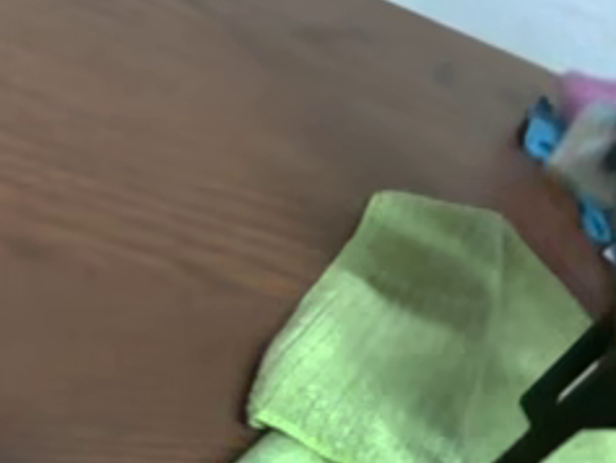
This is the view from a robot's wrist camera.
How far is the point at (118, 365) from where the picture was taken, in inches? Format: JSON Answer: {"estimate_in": 12.4}
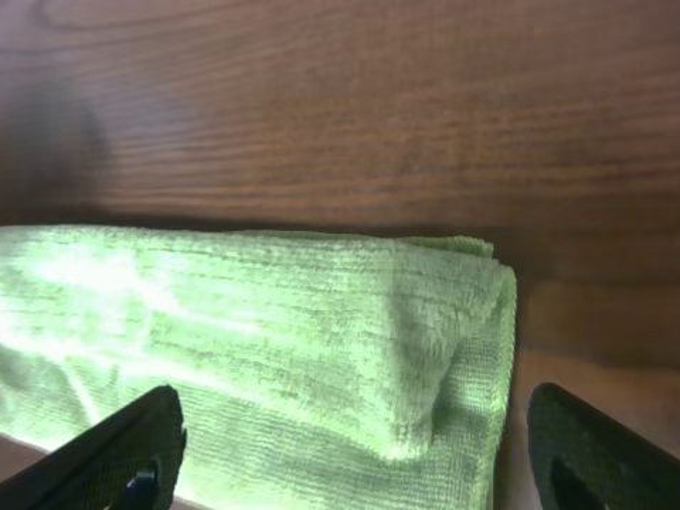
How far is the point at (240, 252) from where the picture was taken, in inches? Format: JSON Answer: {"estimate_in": 7.2}
